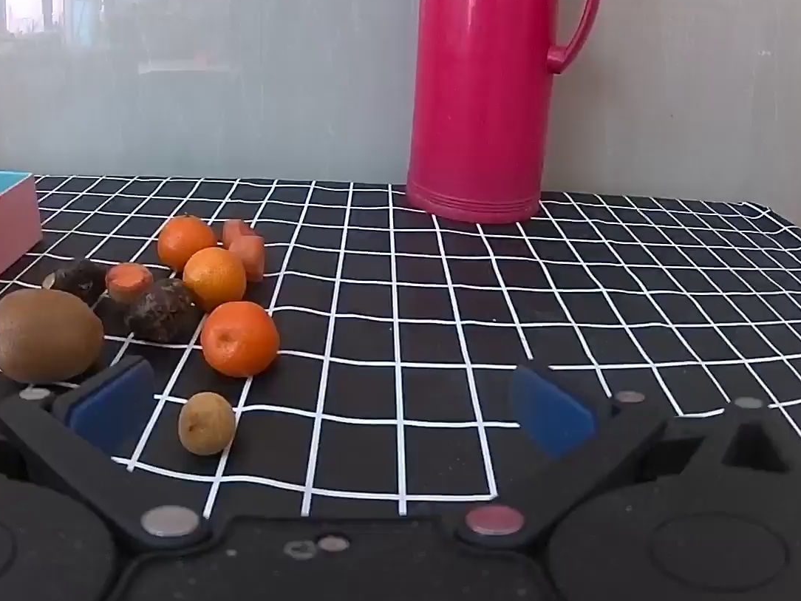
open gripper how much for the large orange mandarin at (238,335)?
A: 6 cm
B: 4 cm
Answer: B: 4 cm
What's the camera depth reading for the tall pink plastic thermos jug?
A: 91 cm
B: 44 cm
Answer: B: 44 cm
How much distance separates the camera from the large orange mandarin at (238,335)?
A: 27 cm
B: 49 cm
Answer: A: 27 cm
